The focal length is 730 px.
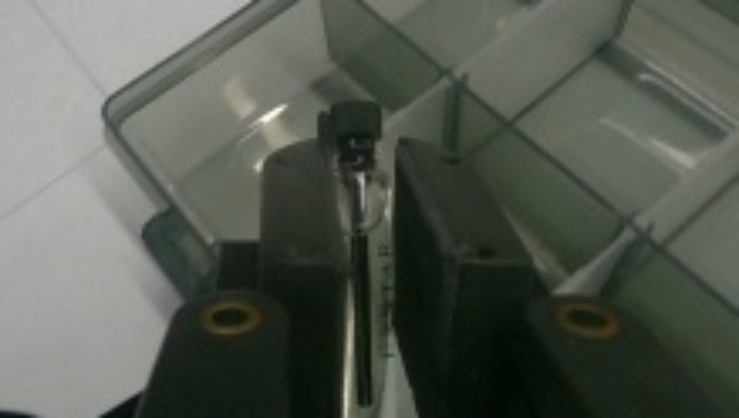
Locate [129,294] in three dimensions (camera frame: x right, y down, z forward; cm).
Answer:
(-6.2, 2.2, 18.5)

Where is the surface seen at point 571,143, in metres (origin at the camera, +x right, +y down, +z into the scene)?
(0.052, -0.017, 0.196)

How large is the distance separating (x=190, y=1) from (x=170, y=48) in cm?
1.9

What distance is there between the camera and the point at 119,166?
0.665 ft

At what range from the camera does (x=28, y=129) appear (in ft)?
0.689

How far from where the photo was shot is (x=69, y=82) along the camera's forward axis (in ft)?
0.713

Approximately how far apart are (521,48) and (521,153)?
0.098 ft

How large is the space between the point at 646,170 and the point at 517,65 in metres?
0.044

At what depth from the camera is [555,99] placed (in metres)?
0.202

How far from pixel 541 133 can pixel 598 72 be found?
0.082 ft

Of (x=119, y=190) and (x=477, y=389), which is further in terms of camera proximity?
(x=119, y=190)

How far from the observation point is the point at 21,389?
175 mm

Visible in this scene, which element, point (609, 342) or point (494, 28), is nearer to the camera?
point (609, 342)

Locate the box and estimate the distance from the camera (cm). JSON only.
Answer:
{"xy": [592, 102], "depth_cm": 20.1}

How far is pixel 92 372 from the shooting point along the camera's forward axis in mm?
176

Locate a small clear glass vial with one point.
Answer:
[362, 284]

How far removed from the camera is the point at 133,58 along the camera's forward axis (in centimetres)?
22.0

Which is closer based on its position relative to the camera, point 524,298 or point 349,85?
point 524,298

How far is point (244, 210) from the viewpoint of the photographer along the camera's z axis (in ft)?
0.634
